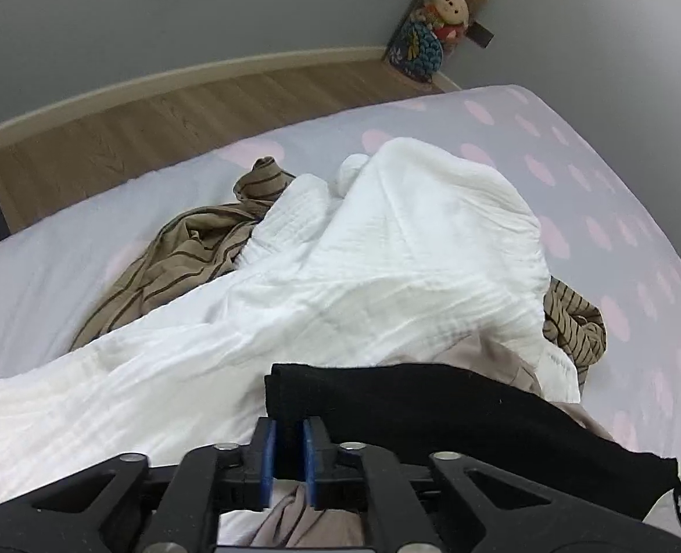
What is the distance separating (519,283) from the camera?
341 millimetres

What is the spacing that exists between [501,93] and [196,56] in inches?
34.40

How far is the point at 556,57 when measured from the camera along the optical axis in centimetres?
147.6

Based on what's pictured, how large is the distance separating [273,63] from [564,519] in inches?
61.64

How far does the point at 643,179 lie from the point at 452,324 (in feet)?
5.774

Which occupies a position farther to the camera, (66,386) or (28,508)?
(66,386)

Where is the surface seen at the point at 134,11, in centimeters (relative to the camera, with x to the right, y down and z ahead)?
(-48.0, -68.2, 85.2)

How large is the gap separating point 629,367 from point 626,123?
1.394 m

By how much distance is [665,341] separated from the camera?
66.3 cm

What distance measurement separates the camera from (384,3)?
1534 millimetres

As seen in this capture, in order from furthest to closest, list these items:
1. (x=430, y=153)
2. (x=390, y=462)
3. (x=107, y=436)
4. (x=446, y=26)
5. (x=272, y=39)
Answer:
1. (x=446, y=26)
2. (x=272, y=39)
3. (x=430, y=153)
4. (x=107, y=436)
5. (x=390, y=462)

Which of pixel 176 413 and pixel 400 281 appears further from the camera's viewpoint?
pixel 400 281

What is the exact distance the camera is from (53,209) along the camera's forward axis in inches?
30.49

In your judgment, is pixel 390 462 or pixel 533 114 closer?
pixel 390 462

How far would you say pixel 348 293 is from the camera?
0.222 m

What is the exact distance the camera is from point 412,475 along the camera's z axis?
0.293 feet

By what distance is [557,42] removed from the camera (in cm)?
144.0

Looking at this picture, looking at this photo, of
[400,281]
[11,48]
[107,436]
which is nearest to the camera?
[107,436]

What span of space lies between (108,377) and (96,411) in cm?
1.8

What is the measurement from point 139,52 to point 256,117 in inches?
15.59

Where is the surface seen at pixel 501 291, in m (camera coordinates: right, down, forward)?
(0.105, 0.008, 0.270)

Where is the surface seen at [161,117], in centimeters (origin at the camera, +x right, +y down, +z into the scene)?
(-46.4, -44.1, 105.1)

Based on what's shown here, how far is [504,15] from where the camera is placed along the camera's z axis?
4.984 feet
